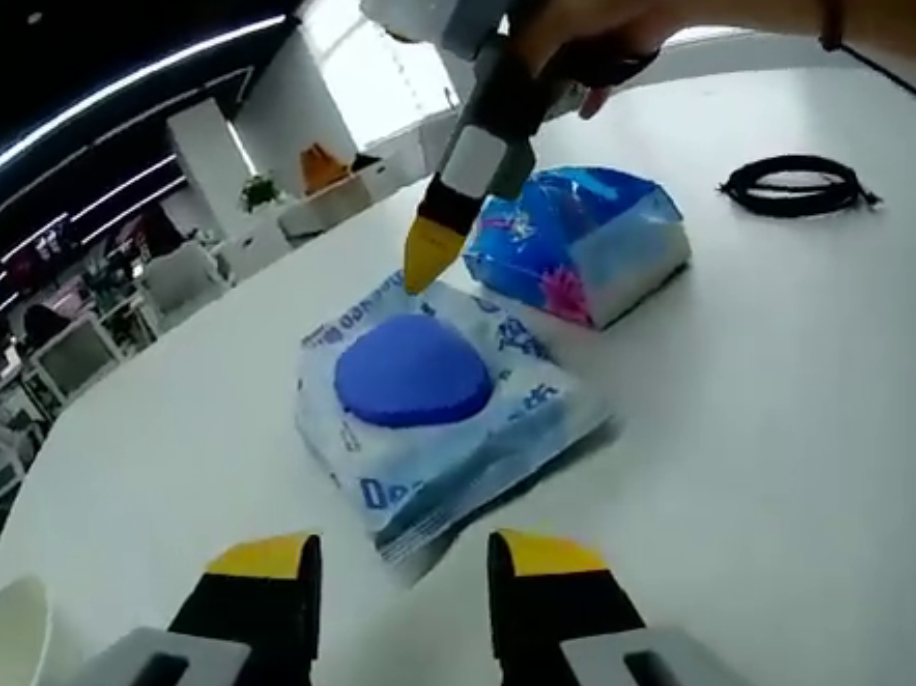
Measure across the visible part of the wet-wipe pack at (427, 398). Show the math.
True span ≈ 12.3 cm
Edges: (325, 468), (530, 330)
Span in the image = √((530 − 325)² + (468 − 330)²) = 247 px
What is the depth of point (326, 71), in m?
4.00
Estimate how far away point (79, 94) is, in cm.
275.7
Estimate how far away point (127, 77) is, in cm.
299.2
